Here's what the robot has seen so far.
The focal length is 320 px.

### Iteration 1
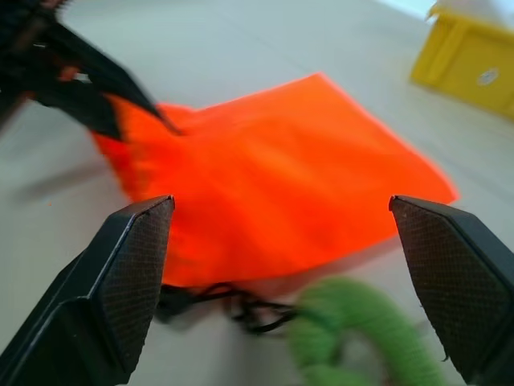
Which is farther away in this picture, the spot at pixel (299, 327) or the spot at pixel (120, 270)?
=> spot at pixel (299, 327)
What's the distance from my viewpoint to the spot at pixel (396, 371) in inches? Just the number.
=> 5
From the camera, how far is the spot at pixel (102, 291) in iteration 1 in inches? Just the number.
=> 2
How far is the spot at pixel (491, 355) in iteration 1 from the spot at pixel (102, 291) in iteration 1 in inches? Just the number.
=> 3

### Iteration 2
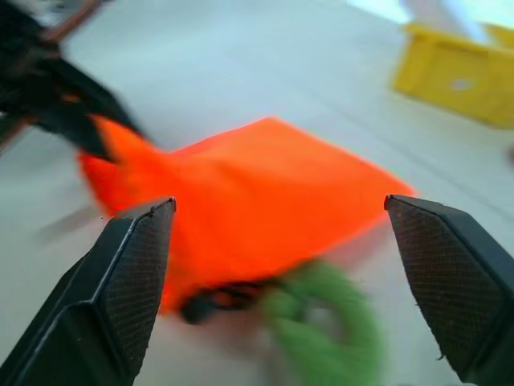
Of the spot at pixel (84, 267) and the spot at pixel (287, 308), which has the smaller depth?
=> spot at pixel (84, 267)

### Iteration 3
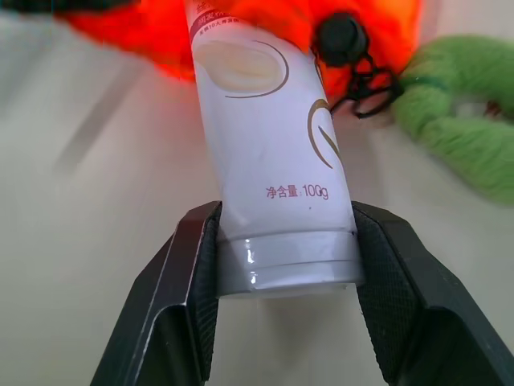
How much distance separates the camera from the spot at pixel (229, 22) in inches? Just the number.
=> 4
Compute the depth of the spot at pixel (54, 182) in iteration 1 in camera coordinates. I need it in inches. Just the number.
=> 7
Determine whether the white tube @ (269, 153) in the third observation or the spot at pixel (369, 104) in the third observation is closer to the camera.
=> white tube @ (269, 153) in the third observation
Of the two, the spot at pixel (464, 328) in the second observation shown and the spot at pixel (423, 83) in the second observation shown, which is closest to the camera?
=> spot at pixel (464, 328) in the second observation shown
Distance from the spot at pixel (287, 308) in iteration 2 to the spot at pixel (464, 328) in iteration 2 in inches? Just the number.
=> 4
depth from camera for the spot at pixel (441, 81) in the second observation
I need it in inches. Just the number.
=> 14
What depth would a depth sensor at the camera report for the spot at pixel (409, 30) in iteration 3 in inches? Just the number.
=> 5
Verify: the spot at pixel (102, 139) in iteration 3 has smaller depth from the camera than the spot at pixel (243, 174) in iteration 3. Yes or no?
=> No.
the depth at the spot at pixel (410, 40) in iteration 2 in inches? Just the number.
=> 14
